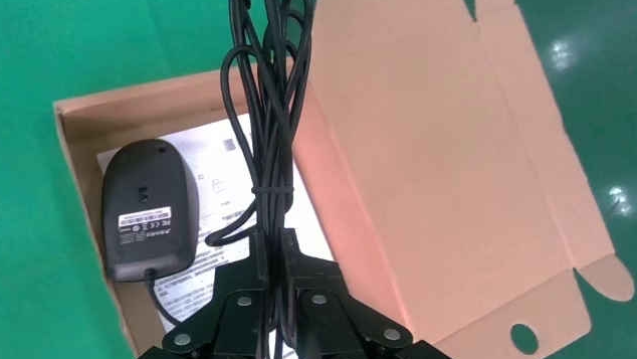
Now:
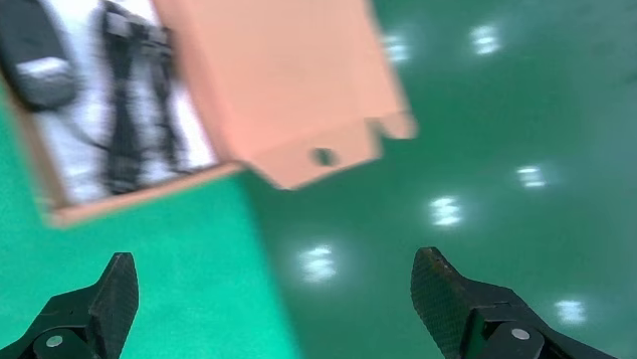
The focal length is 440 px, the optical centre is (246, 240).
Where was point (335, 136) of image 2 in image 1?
[533, 303]
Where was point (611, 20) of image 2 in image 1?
out of view
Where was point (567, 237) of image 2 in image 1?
out of view
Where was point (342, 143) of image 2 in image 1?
[542, 310]
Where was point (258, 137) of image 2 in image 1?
[440, 318]
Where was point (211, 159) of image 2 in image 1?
hidden
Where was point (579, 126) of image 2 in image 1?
out of view
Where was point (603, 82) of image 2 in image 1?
out of view
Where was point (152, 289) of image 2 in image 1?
out of view
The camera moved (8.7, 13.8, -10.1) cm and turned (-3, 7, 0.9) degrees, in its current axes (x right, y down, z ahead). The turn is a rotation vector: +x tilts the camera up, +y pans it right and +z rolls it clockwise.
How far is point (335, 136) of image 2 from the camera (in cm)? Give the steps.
In image 1: (533, 303)
Lens distortion: small
Without the rotation = (533, 303) rotated by (3, -7, -0.9) degrees = (461, 272)
Disparity in y = 272 - 136 = 136 px
Pixels from centre = 272 - 240 = 32 px
Depth = (focal length * move down - pixels from centre * move ahead) / disparity = (440 * 13.8 - 32 * (-10.1)) / 136 = (6072 - (-323.2)) / 136 = 6395.2 / 136 = 47.0 cm
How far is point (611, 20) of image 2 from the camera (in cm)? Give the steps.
In image 1: out of view, so can't triangulate
Estimated depth: about 75.1 cm
